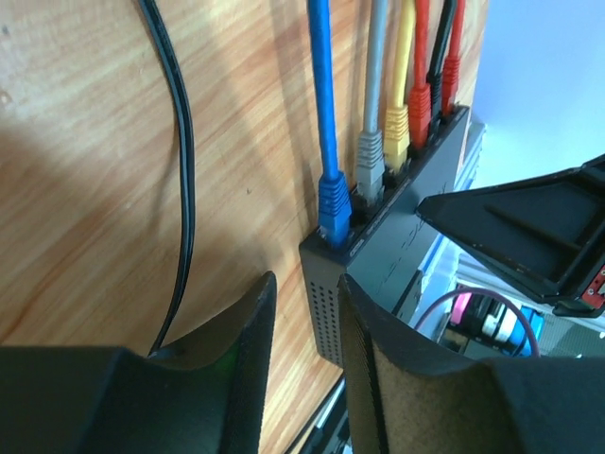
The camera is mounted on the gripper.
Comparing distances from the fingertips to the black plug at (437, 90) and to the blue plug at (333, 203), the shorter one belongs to the blue plug.
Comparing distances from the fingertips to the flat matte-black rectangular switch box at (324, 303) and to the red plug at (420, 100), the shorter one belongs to the flat matte-black rectangular switch box.
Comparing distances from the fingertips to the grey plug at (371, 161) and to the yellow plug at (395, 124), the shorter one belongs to the grey plug.
